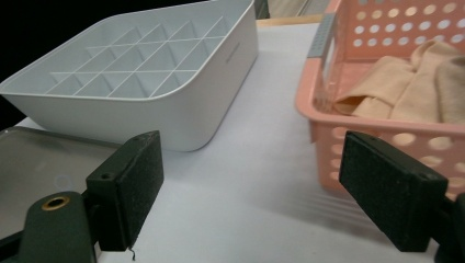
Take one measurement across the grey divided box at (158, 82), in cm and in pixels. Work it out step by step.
Actual size: about 31.0 cm
Edges: (14, 104), (250, 68)
Size in pixels = sqrt((250 - 14)^2 + (104 - 68)^2) = 239 px
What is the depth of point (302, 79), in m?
0.158
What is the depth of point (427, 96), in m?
0.187
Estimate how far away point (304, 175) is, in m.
0.199
